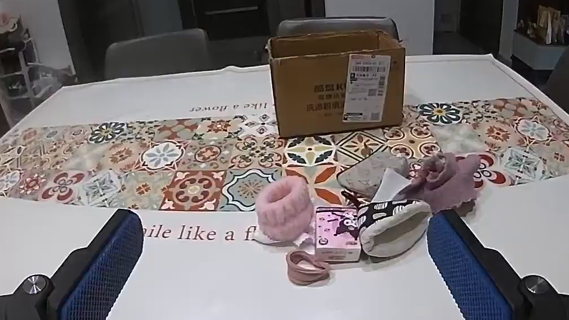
A slot cut to match the width of the cardboard box located at column 334, row 83 is used for the fluffy pink scrunchie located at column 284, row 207. Is the slot too wide or too narrow for it?
too wide
Is a small cleared corner of the counter enough for the fluffy pink scrunchie if it's enough for the cardboard box located at column 334, row 83?
yes
